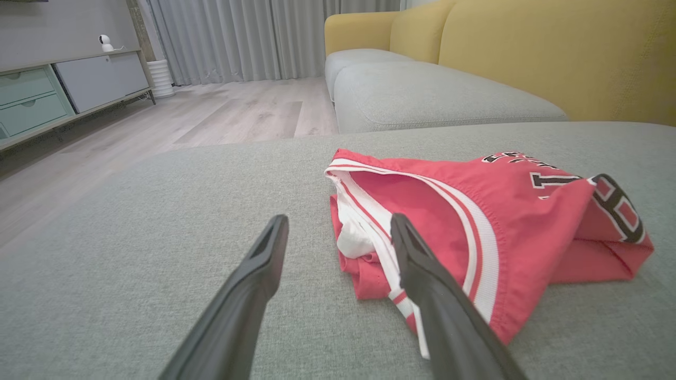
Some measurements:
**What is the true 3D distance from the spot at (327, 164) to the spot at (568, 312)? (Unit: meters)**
Approximately 0.256 m.

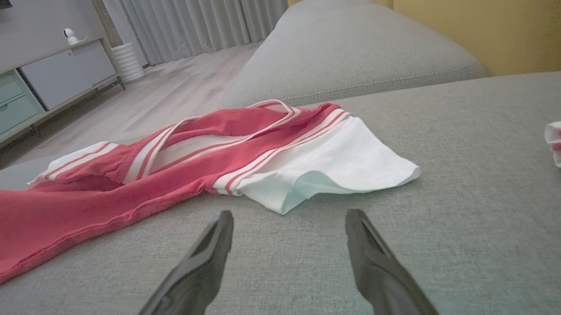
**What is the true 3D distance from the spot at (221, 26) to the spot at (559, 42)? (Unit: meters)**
Approximately 3.495 m.

